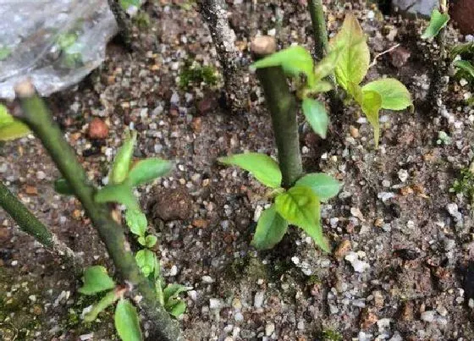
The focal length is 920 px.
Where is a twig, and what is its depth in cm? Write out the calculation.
Pixel: (279, 111)
Edge pixels: (262, 36), (294, 180)
Size in pixels = sqrt((294 - 262)^2 + (180 - 36)^2) = 148 px
Actual size: about 5.2 cm
Distance = focal length * actual size / size in pixels = 920 * 5.2 / 148 = 32.3 cm
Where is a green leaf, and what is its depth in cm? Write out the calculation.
Pixel: (351, 52)
Edge pixels: (346, 90), (349, 13)
Size in pixels = sqrt((349 - 346)^2 + (90 - 13)^2) = 77 px
Actual size: about 3.3 cm
Distance = focal length * actual size / size in pixels = 920 * 3.3 / 77 = 39.4 cm
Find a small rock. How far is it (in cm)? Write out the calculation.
Pixel: (172, 204)
Edge pixels: (151, 206), (191, 203)
Size in pixels = sqrt((191 - 151)^2 + (206 - 203)^2) = 40 px
Actual size: about 1.9 cm
Distance = focal length * actual size / size in pixels = 920 * 1.9 / 40 = 43.7 cm
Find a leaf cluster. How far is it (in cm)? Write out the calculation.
Pixel: (359, 71)
Edge pixels: (340, 29), (377, 145)
Size in pixels = sqrt((377 - 340)^2 + (145 - 29)^2) = 122 px
Actual size: about 5.2 cm
Distance = focal length * actual size / size in pixels = 920 * 5.2 / 122 = 39.2 cm
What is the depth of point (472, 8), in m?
0.454
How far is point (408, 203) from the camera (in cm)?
41.3
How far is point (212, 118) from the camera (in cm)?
45.6
